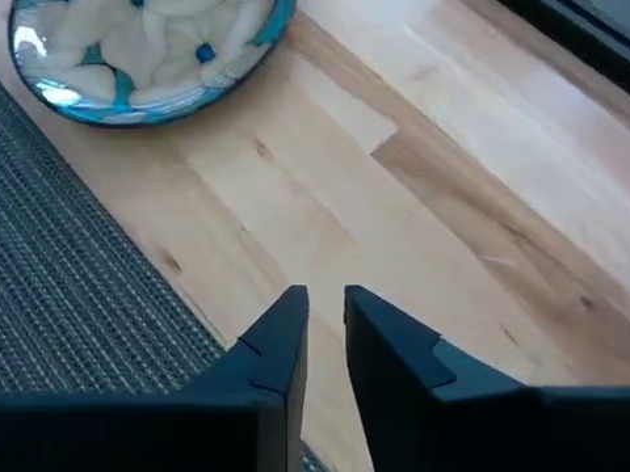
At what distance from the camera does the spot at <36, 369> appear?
25 cm.
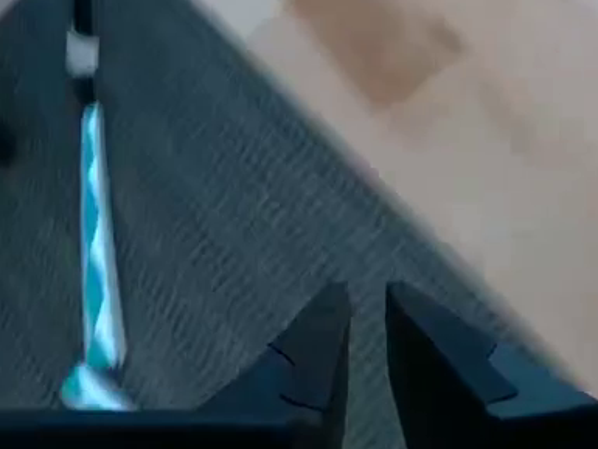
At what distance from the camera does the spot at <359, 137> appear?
21 cm.
